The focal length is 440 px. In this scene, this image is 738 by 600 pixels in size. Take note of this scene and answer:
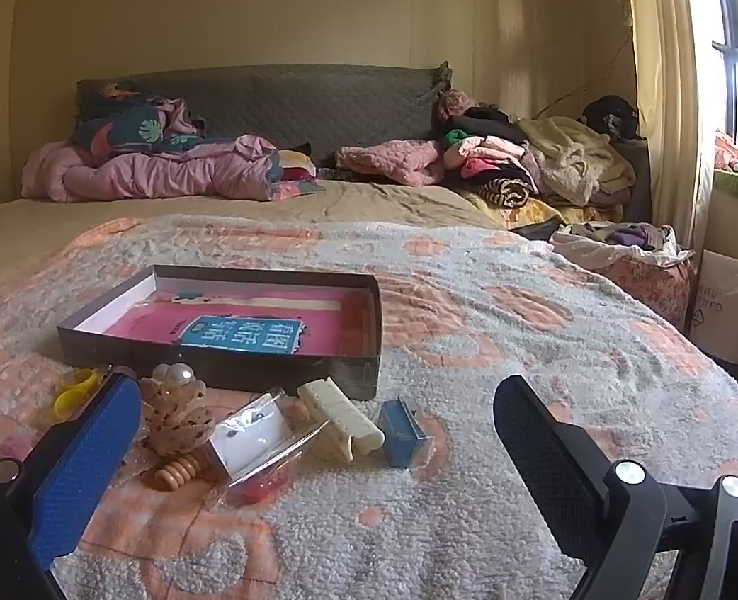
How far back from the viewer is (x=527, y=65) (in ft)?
7.434

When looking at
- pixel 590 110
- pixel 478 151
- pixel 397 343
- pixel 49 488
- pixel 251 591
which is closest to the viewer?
pixel 49 488

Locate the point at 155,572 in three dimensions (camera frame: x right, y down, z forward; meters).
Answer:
(-0.110, 0.154, 0.184)

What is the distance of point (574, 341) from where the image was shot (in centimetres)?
45.4

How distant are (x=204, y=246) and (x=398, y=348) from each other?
505 mm

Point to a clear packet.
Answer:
(260, 435)

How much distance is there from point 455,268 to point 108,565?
662mm

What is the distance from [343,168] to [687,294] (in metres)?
1.615

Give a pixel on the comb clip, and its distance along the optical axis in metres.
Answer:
(340, 419), 0.286 metres

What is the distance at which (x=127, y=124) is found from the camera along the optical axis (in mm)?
1391

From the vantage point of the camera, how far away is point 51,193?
4.462 ft

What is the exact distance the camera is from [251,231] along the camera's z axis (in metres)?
0.873

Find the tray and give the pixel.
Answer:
(223, 357)

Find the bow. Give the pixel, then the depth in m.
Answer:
(175, 411), 0.267 m

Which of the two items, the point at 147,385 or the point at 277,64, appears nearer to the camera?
the point at 147,385

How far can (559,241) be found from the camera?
59.58 inches

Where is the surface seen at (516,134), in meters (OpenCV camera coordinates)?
(0.708, -0.748, 1.850)

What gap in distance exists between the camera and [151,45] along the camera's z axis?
80.46 inches

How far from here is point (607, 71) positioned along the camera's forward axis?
188.6cm

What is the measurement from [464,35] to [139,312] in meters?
2.479

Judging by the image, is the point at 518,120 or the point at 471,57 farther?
the point at 471,57
